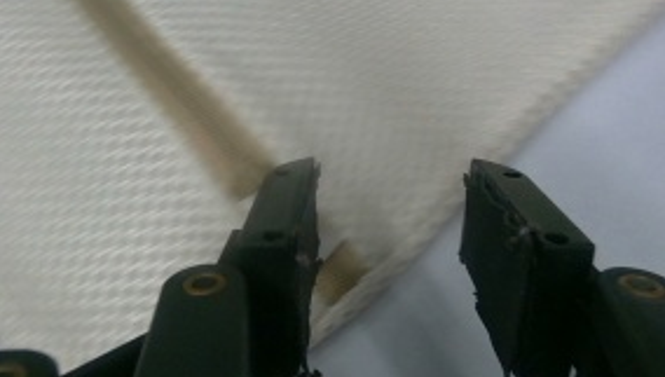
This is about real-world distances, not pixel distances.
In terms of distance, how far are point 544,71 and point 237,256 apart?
12.5cm

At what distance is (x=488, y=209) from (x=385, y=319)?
6.1cm

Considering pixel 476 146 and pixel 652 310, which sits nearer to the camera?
pixel 652 310

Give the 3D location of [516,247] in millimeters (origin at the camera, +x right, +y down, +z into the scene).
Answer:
(28, 9, 77)

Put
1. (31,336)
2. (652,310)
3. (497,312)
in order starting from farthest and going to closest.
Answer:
(31,336) → (497,312) → (652,310)

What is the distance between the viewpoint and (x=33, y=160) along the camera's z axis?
0.15 meters

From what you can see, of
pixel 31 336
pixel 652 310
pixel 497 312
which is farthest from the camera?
pixel 31 336

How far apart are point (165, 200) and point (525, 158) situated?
0.352ft

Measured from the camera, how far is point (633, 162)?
152 millimetres

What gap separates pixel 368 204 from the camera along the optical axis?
0.470 ft

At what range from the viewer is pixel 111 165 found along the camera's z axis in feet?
0.49

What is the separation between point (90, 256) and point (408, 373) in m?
0.09

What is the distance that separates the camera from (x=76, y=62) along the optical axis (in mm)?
163

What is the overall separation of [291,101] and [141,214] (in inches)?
2.14

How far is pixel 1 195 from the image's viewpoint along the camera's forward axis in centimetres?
15.1

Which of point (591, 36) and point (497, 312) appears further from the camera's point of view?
point (591, 36)

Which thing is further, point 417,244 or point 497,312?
point 417,244

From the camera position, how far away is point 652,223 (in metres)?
0.15

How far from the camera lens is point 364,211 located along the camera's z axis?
5.63 inches

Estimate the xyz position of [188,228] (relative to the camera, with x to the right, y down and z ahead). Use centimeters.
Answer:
(-4.0, 1.1, 14.3)

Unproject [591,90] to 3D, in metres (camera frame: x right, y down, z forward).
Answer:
(0.082, -0.031, 0.158)

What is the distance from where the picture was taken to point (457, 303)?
14.0 centimetres

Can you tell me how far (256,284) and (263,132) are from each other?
0.270ft
